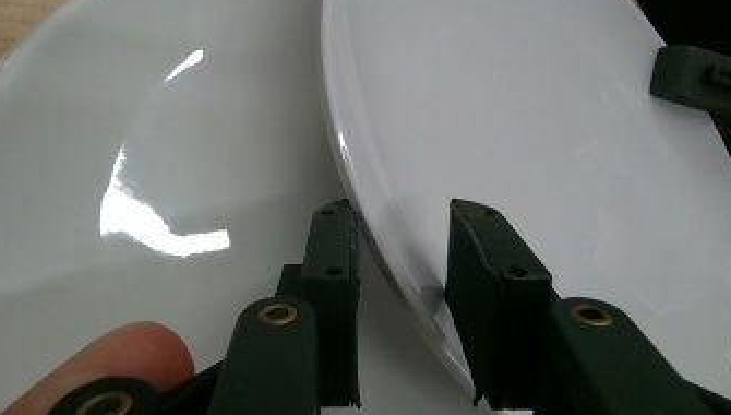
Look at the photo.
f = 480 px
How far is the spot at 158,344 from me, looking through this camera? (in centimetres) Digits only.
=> 7.1
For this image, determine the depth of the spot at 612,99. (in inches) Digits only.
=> 8.1
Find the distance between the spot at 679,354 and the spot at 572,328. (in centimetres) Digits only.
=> 14.4
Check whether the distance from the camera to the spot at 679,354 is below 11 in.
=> Yes
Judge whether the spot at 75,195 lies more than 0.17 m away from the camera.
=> No
